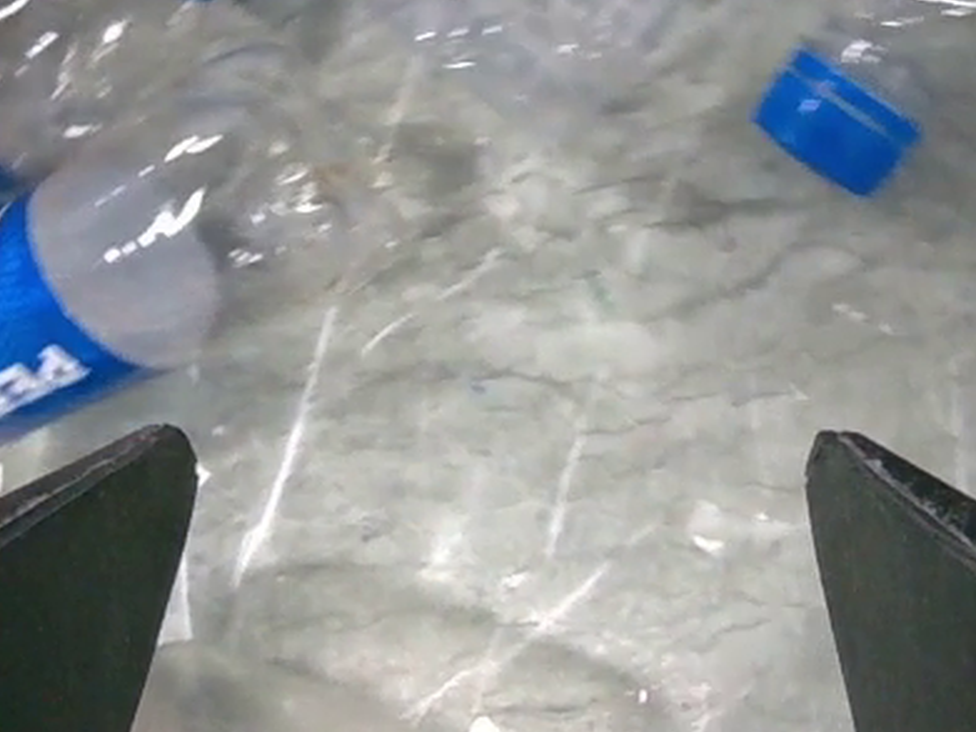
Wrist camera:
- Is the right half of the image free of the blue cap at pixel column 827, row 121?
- no
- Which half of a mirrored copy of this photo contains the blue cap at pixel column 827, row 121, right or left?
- left
